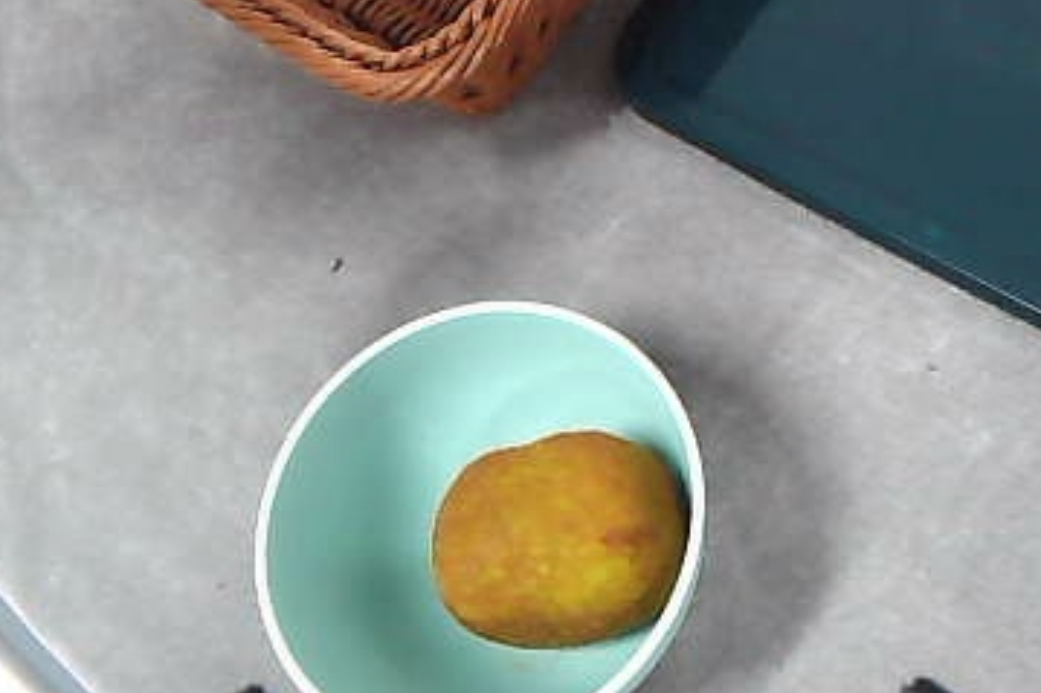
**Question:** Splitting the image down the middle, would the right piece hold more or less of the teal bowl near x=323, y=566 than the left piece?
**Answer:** less

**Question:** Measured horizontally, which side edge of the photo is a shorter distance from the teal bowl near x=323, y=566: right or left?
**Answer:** left

